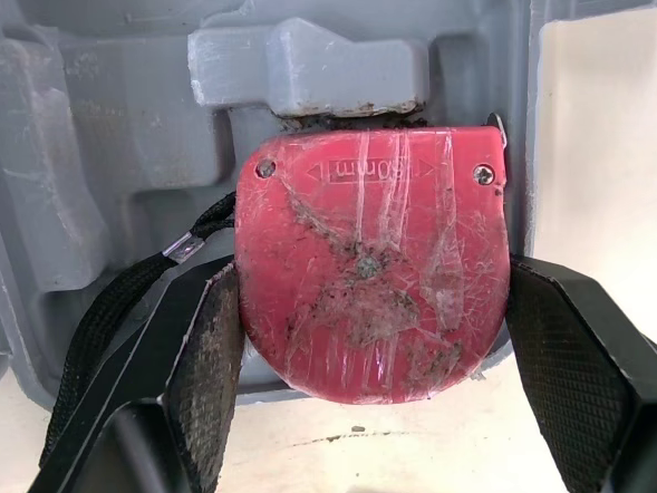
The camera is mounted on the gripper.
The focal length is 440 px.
Q: From the camera, how far is point (424, 66)?
A: 0.091 m B: 0.049 m
A: A: 0.091 m
Q: Is point (581, 240) nearer the camera than point (18, 160), or is it the reverse?
A: point (581, 240) B: point (18, 160)
A: B: point (18, 160)
Q: Which is farther from the spot the photo was taken from, point (618, 255) or the red tape measure at (368, 274)?
A: the red tape measure at (368, 274) B: point (618, 255)
A: B: point (618, 255)
Q: distance the red tape measure at (368, 274) and point (618, 255)
A: 0.078 m B: 0.017 m C: 0.037 m
A: A: 0.078 m
